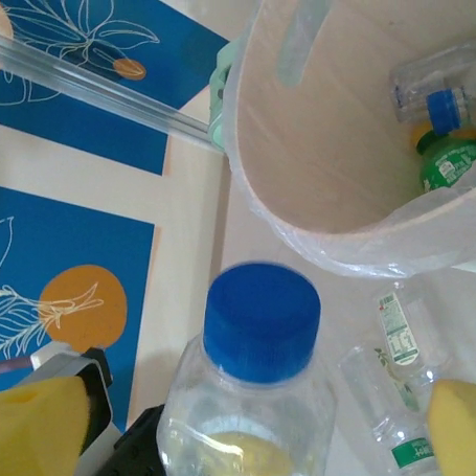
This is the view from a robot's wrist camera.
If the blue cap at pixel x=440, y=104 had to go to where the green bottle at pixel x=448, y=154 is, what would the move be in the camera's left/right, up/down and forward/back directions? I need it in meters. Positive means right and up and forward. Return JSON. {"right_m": 0.026, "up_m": -0.028, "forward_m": 0.042}
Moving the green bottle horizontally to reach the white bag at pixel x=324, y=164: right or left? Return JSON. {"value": "left"}
